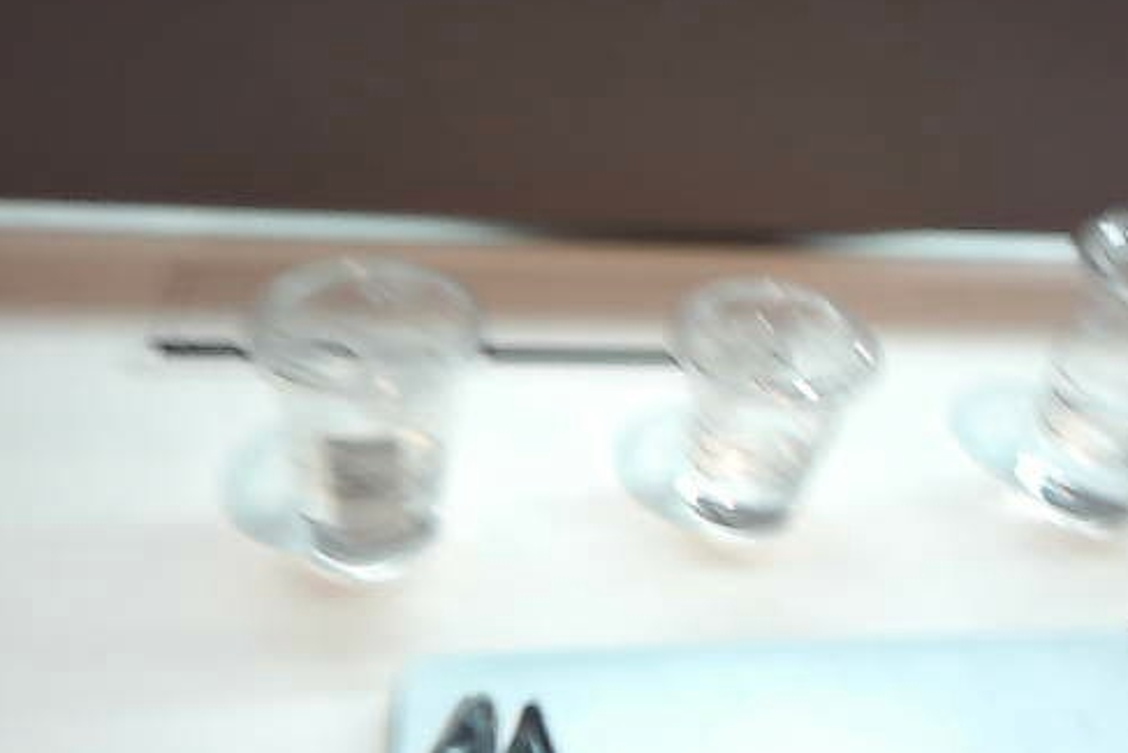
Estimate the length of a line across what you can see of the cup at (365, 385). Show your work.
Physical span ≈ 14.4 cm
Opposite edges: (365, 260), (365, 578)
Span in the image = 578 − 260 = 318 px
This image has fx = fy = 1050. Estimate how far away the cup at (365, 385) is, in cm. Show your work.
Distance from the camera = focal length × physical span / span in the image = 1050 × 14.4 / 318 = 47.5 cm
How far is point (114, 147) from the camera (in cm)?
65.4
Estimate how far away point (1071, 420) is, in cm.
52.8
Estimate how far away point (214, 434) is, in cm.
55.0
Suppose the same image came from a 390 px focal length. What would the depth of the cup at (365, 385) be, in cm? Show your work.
Distance from the camera = focal length × physical span / span in the image = 390 × 14.4 / 318 = 17.7 cm
